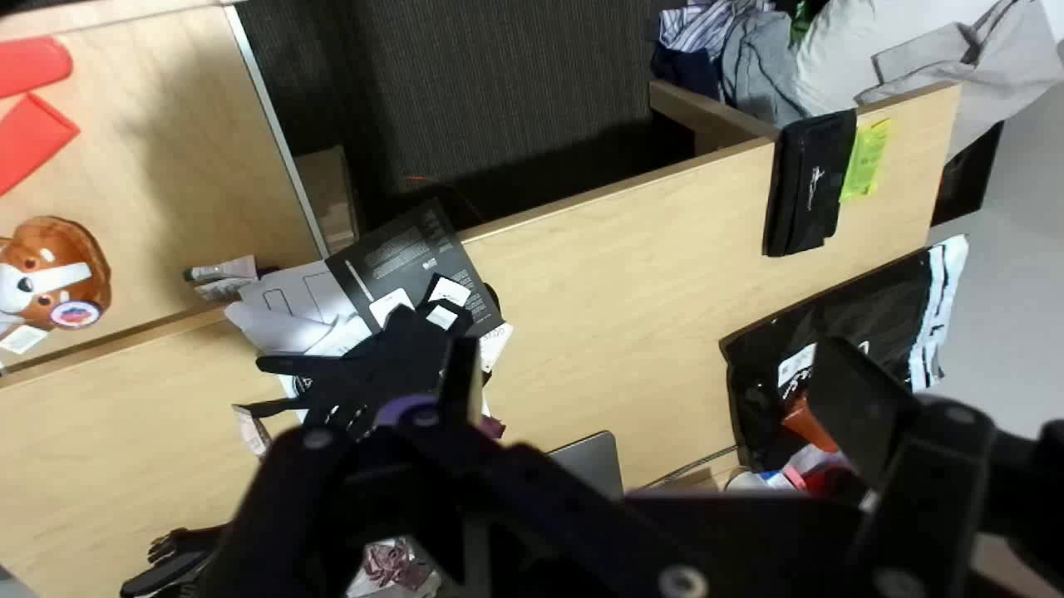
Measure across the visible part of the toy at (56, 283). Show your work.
True size ≈ 10.3 cm
Endpoints: (56, 216), (56, 328)
Size in the image = 328 − 216 = 112 px
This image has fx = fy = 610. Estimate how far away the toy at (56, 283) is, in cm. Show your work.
Depth = focal length × true size / size in the image = 610 × 10.3 / 112 = 56.1 cm
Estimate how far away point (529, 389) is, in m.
0.781
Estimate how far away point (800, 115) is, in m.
1.329
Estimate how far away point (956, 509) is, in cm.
8.5
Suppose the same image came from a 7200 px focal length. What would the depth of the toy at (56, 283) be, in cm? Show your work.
Depth = focal length × true size / size in the image = 7200 × 10.3 / 112 = 662.1 cm
